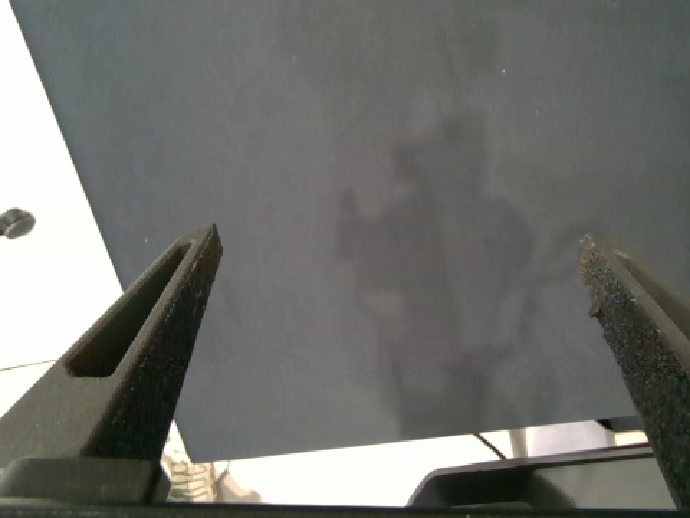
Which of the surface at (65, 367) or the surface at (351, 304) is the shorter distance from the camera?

the surface at (65, 367)

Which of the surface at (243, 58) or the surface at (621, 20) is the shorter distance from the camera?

the surface at (621, 20)

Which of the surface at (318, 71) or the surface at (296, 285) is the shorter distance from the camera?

the surface at (318, 71)

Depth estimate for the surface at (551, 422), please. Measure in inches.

about 13.8 in

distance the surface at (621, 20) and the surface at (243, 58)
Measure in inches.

about 9.3 in

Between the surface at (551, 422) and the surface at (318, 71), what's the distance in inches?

about 12.1 in

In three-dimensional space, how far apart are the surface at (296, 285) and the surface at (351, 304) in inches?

about 1.7 in

